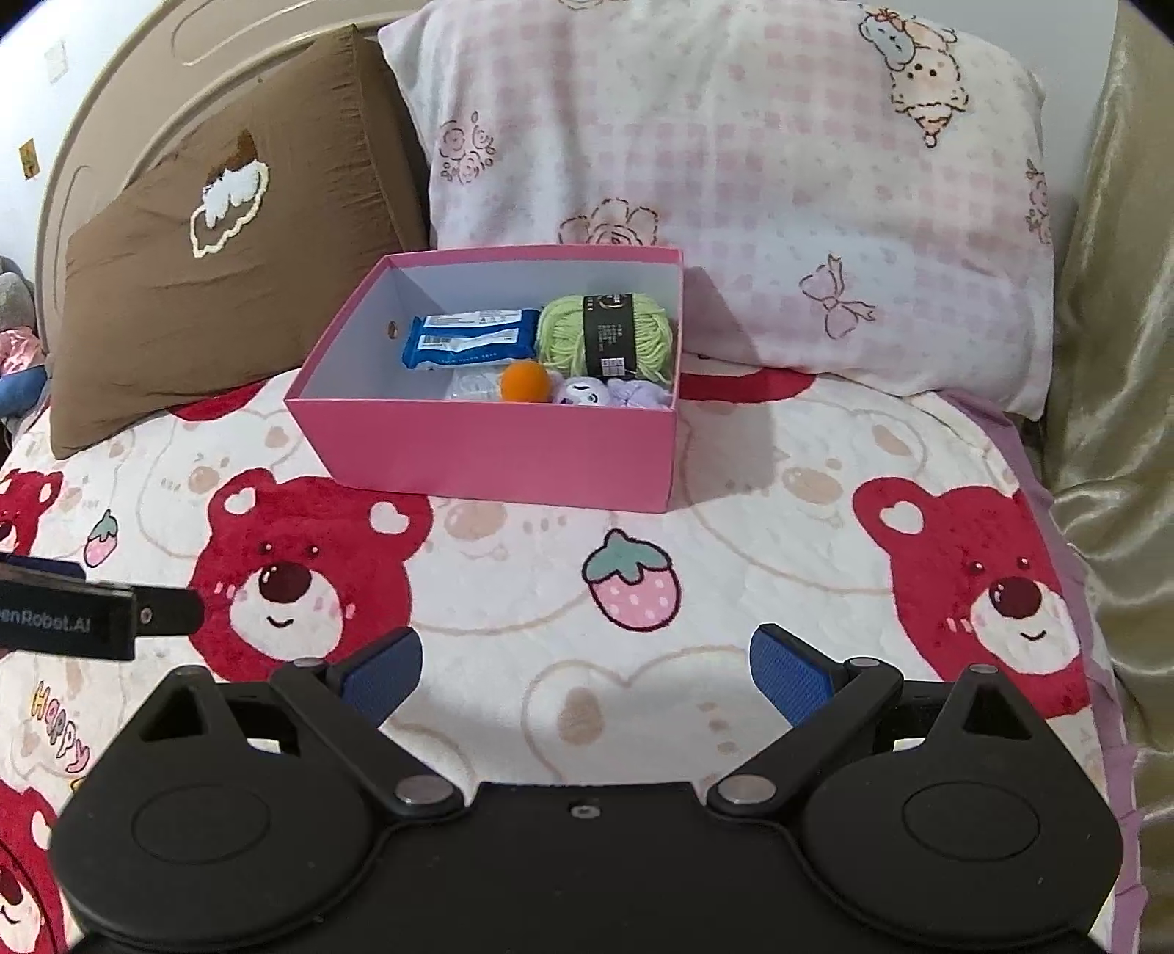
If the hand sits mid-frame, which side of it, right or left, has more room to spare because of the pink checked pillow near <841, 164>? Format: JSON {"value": "left"}
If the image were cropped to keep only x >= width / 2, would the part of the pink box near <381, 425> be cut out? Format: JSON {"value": "yes"}
